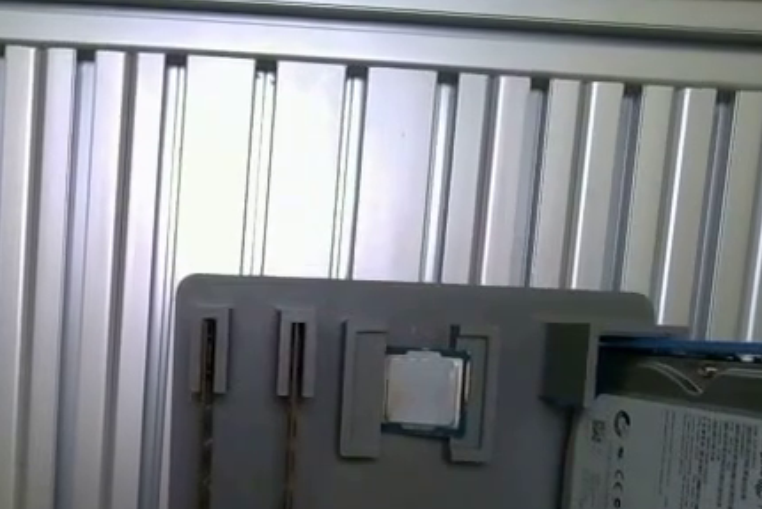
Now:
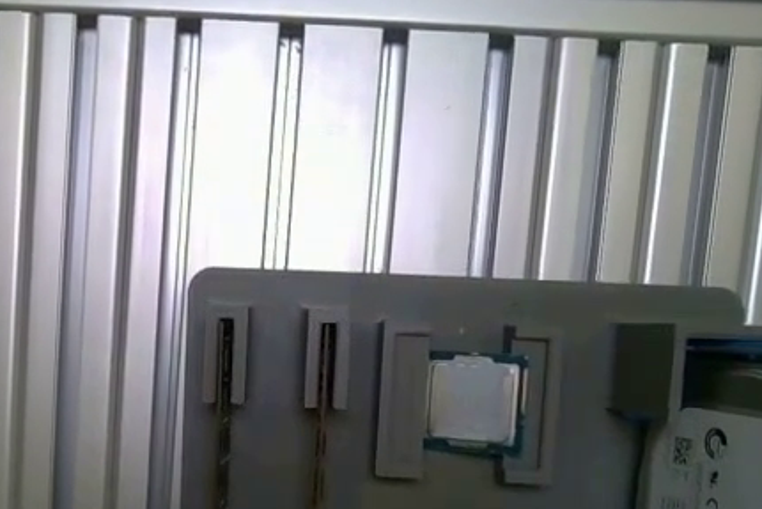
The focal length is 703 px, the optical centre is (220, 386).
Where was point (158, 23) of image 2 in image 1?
[149, 58]
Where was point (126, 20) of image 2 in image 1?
[121, 55]
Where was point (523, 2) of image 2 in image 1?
[468, 45]
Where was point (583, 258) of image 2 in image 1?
[519, 265]
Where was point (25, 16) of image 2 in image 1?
[31, 51]
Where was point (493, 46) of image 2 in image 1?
[441, 82]
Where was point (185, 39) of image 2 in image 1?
[172, 72]
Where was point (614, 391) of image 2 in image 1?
[545, 380]
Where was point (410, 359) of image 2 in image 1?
[369, 353]
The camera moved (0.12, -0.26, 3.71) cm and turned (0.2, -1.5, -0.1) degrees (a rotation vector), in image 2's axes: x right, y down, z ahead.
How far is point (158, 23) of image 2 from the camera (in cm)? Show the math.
In image 1: (149, 58)
Lens distortion: small
Corrected for the turn = (149, 58) rotated by (-0.2, 1.5, 0.1) degrees = (168, 62)
Disparity in y = 62 - 23 = 39 px
Pixels from centre = 62 - 386 = -324 px
Depth = (focal length · move down - pixels from centre · move ahead) / disparity = (703 · (-0.26) - (-324) · 3.71) / 39 = (-182.78 - (-1202.04)) / 39 = 1019.26 / 39 = 26.1 cm
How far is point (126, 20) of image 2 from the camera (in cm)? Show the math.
In image 1: (121, 55)
Lens distortion: small
Corrected for the turn = (121, 55) rotated by (-0.2, 1.5, 0.1) degrees = (140, 59)
Disparity in y = 59 - 20 = 39 px
Pixels from centre = 59 - 386 = -327 px
Depth = (focal length · move down - pixels from centre · move ahead) / disparity = (703 · (-0.26) - (-327) · 3.71) / 39 = (-182.78 - (-1213.17)) / 39 = 1030.39 / 39 = 26.4 cm
